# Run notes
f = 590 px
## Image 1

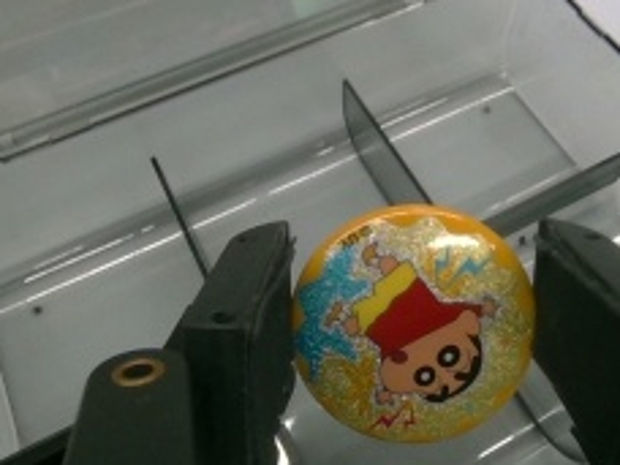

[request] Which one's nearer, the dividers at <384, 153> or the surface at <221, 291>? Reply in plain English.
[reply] The surface at <221, 291> is closer to the camera.
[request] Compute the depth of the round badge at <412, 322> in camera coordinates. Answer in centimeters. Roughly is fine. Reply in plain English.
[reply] Roughly 9 centimeters.
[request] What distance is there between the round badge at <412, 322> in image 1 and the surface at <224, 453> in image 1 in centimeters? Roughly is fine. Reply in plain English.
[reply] roughly 3 centimeters
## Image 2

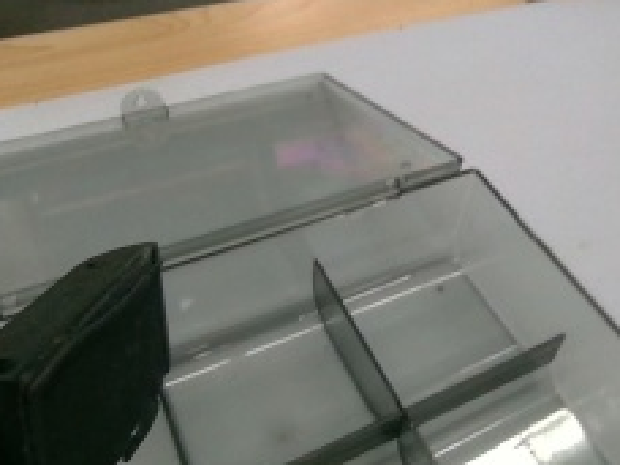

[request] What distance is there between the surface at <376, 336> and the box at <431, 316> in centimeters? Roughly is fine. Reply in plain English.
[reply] Around 2 centimeters, point to point.
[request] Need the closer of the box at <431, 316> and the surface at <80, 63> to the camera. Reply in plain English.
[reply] The box at <431, 316> is the nearer one.
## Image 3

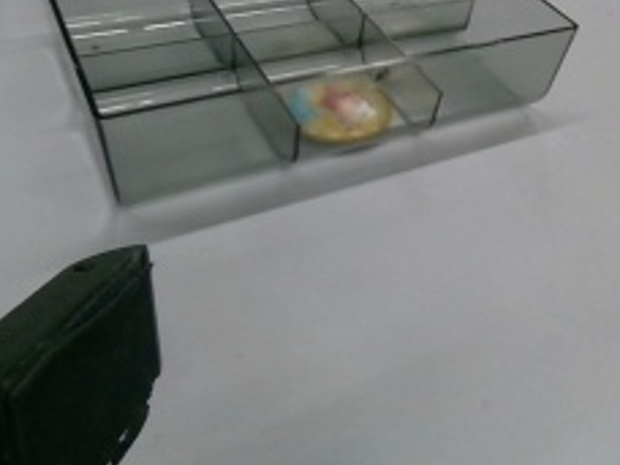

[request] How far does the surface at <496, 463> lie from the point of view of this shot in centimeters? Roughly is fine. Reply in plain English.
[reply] Close to 15 centimeters.
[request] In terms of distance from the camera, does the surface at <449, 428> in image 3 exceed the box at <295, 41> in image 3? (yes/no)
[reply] no
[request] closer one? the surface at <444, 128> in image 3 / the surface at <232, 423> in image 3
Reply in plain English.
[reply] The surface at <232, 423> in image 3 is closer.
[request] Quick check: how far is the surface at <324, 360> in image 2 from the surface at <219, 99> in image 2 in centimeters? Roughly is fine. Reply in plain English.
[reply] It comes to 15 centimeters.
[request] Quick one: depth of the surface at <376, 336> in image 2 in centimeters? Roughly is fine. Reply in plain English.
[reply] I'd say 21 centimeters.
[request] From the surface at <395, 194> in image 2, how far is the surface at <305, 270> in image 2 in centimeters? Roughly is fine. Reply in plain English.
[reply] My estimate is 4 centimeters.
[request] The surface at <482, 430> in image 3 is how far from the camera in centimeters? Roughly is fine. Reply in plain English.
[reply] Looks like 16 centimeters.
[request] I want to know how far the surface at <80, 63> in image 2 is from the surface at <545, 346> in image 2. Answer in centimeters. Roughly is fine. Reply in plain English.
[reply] I'd say 29 centimeters.
